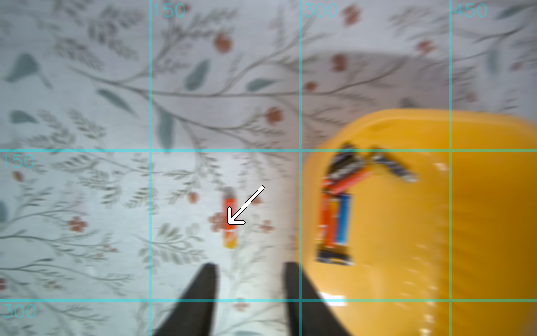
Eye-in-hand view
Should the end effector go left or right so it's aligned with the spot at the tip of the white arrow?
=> Should be left.
